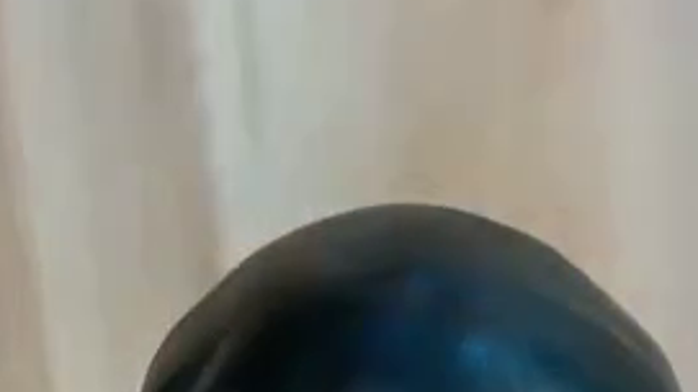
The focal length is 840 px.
(1) Which of point column 436, row 228 or point column 161, row 53 is the shorter distance from the camera?
Solution: Point column 436, row 228.
(2) For this image, determine the depth of point column 469, row 390. Measure in cm.
Solution: 6.9 centimetres.
(3) Point column 197, row 44 is further than point column 617, row 338 by how much, in cm?
Solution: 11.2 centimetres.
(4) How far off is point column 516, row 390 from whoever took this picture, in cm?
Solution: 7.0 centimetres.
(5) What's the length of the vector from point column 248, row 215 to point column 436, row 228, in cm?
Solution: 11.0 centimetres.
(6) What's the depth of point column 248, row 215 in this frame, in cm?
Solution: 19.1 centimetres.
(7) Please estimate how far point column 516, row 390 lies from point column 469, row 390. Measure in cm.
Solution: 0.4 centimetres.
